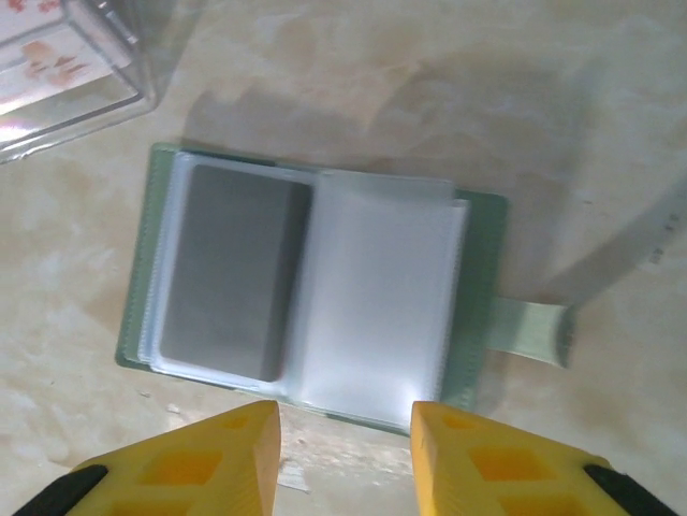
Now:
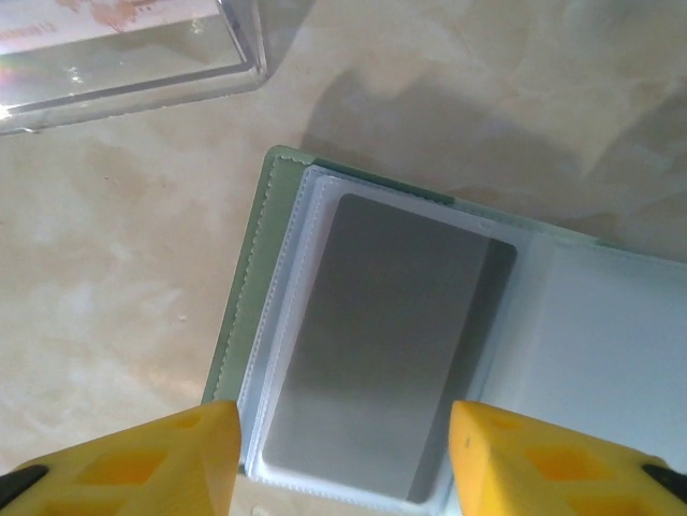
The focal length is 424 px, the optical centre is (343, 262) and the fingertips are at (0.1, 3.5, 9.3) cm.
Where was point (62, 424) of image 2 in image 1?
[43, 352]
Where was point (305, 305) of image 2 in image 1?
[177, 243]
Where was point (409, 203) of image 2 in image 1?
[238, 166]
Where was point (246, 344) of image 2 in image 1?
[147, 276]
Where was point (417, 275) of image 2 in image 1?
[245, 213]
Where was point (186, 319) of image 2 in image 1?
[117, 269]
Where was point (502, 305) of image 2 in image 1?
[304, 227]
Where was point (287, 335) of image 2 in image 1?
[168, 265]
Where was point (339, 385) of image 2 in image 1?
[204, 296]
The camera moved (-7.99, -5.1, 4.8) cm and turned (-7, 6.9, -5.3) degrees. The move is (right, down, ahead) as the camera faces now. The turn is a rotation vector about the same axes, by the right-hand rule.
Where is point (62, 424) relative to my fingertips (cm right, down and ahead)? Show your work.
Match in image 1: (43, 352)
Lens distortion: small
Corrected for the turn = (43, 352) rotated by (7, -6.9, 5.3) degrees = (-41, 273)
Shift in y = 273 − 424 = -151 px
Pixels from centre = 273 − 262 = 11 px
Depth = (focal length × move down − pixels from centre × move ahead) / shift = (424 × (-5.1) − 11 × 4.8) / (-151) = (-2162.4 − 52.8) / (-151) = -2215.2 / (-151) = 14.7 cm
Right of the camera = (x − centre x) × depth / focal length = (62 − 343) × 14.7 / 424 = -9.7 cm
Down from the camera = (y − centre y) × depth / focal length = (424 − 262) × 14.7 / 424 = 5.6 cm
Offset = (right, down, depth) − fingertips = (-9.7, 5.6, 14.7) − (0.1, 3.5, 9.3) = (-9.8, 2.1, 5.4) cm
Between the fingers? no
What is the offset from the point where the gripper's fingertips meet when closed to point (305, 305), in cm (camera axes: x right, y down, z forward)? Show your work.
Match in image 1: (177, 243)
Lens distortion: small
Corrected for the turn = (177, 243) rotated by (7, -6.9, 5.3) degrees = (117, 169)
Shift in x = 117 − 305 = -188 px
Pixels from centre = 117 − 343 = -226 px
Depth = (focal length × move right − pixels from centre × move ahead) / shift = (424 × (-7.99) − (-226) × 4.8) / (-188) = (-3387.76 − (-1084.8)) / (-188) = -2302.96 / (-188) = 12.2 cm
Right of the camera = (x − centre x) × depth / focal length = (305 − 343) × 12.2 / 424 = -1.1 cm
Down from the camera = (y − centre y) × depth / focal length = (305 − 262) × 12.2 / 424 = 1.2 cm
Offset = (right, down, depth) − fingertips = (-1.1, 1.2, 12.2) − (0.1, 3.5, 9.3) = (-1.2, -2.3, 2.9) cm
Between the fingers? no
